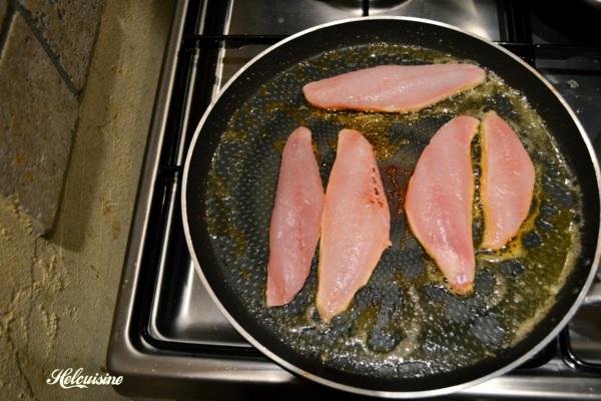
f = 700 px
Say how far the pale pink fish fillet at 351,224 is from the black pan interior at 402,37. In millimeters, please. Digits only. 155
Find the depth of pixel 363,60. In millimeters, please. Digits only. 529
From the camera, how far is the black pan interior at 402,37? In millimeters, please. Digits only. 527
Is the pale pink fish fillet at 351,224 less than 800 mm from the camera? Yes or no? Yes.
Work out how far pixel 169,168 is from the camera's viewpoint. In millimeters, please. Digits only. 476
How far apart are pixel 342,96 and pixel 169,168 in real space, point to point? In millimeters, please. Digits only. 134
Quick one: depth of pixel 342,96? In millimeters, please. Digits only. 505
